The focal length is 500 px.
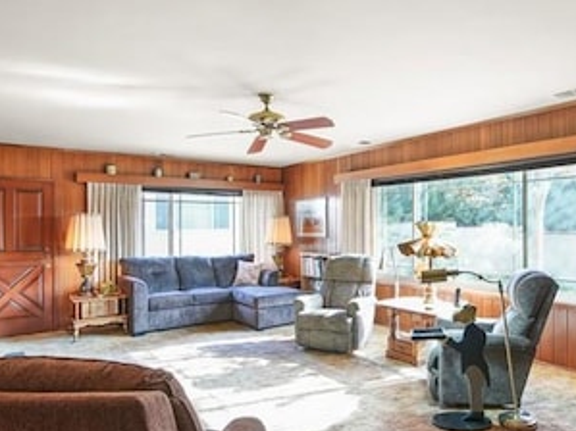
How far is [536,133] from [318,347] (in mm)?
3049

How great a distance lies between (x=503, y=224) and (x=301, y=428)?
315cm

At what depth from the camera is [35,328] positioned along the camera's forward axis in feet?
22.4

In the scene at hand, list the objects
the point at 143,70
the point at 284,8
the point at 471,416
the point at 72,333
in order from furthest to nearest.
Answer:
the point at 72,333 → the point at 143,70 → the point at 471,416 → the point at 284,8

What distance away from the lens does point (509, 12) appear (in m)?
2.52

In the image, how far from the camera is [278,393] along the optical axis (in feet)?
12.7

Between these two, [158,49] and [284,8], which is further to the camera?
[158,49]

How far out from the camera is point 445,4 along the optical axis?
249 centimetres

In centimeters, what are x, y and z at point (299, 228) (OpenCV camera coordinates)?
(25, 22, 811)

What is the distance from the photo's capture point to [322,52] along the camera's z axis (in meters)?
3.22

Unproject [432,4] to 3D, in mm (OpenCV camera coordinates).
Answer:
(753, -1073, 2497)

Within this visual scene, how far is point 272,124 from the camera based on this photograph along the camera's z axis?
13.2ft

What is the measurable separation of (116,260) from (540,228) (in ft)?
18.2

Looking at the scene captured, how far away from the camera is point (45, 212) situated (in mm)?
7007

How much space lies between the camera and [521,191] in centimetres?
480

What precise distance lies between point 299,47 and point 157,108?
6.75 feet

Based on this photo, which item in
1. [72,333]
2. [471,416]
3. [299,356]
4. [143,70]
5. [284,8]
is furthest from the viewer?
[72,333]

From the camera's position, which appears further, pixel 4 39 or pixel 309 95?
pixel 309 95

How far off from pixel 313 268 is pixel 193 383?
141 inches

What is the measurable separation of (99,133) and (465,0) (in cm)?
466

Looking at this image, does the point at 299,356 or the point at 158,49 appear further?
the point at 299,356

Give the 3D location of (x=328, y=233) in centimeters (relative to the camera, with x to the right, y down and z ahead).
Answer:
(67, 29, 750)

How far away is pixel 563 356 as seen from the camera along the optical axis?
4257 mm
